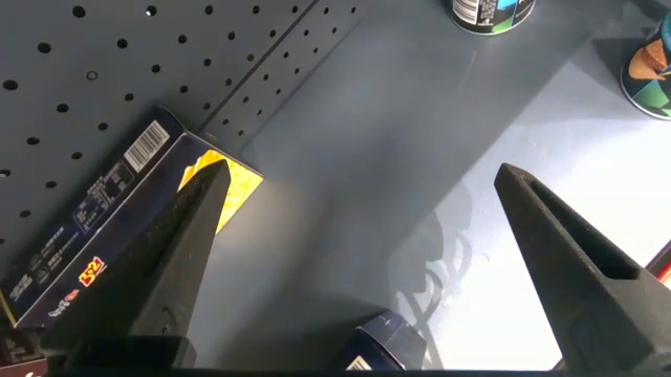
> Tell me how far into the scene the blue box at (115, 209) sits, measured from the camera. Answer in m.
approx. 0.21m
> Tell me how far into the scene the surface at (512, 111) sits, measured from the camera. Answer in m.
approx. 0.25m
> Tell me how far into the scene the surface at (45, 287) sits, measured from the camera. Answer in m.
approx. 0.21m
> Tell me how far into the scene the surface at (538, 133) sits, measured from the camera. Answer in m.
approx. 0.24m
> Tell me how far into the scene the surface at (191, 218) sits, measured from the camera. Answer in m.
approx. 0.10m
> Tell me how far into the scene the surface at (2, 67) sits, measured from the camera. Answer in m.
approx. 0.16m
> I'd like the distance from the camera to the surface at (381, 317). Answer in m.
approx. 0.23m
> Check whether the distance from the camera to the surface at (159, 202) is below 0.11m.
no
